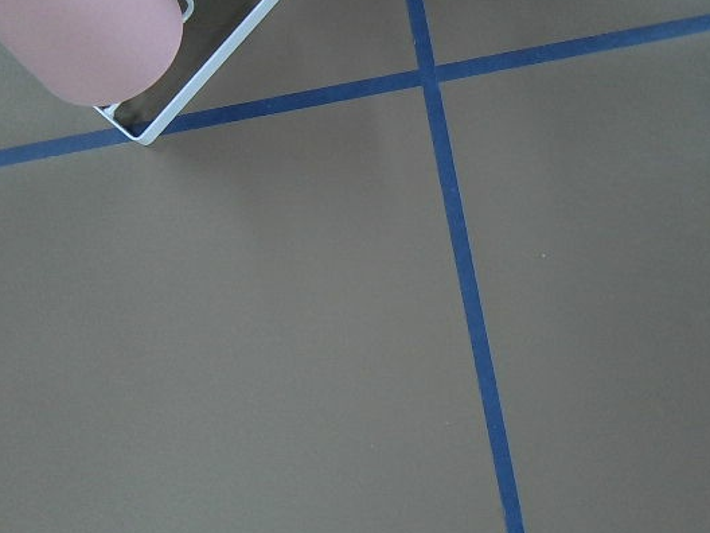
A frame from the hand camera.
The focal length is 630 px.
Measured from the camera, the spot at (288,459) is 36.4 cm away.
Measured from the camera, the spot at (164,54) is 29.9 cm away.
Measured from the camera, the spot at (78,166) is 37.4 cm away.
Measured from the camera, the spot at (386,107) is 36.2 cm away.
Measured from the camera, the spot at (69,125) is 37.5 cm away.
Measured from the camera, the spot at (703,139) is 34.9 cm away.
